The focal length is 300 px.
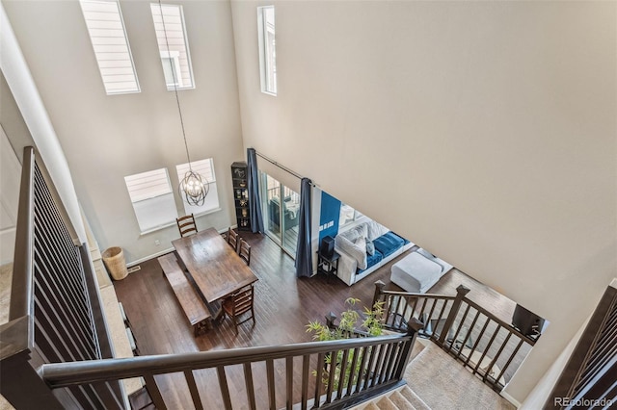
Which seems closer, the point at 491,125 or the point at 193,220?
the point at 491,125

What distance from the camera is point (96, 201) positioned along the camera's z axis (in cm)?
532

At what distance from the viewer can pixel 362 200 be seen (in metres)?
4.25

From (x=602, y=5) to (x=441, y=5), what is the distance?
1176 mm

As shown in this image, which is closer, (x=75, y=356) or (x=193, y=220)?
(x=75, y=356)

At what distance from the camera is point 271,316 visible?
5352 millimetres

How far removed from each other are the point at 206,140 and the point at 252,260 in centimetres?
276

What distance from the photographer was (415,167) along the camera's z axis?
341 centimetres

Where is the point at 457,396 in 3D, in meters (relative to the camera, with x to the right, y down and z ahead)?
(1.59, 2.04, 3.16)

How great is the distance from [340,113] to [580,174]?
8.76 ft

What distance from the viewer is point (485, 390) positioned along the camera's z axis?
3252mm

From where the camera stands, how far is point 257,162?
6.60 m

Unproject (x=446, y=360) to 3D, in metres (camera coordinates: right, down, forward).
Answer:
(1.66, 1.87, 3.55)

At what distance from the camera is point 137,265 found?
624cm

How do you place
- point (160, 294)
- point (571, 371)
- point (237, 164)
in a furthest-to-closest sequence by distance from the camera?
point (237, 164), point (160, 294), point (571, 371)

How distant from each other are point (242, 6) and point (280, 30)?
116cm

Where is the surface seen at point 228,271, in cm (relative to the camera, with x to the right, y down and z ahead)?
(-139, 116, 511)

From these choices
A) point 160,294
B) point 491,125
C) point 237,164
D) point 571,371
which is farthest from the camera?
point 237,164

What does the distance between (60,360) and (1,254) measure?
2.19 m

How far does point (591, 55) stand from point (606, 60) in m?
0.10

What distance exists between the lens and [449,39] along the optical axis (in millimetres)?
2777

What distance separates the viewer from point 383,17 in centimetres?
322

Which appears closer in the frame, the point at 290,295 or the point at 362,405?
the point at 362,405
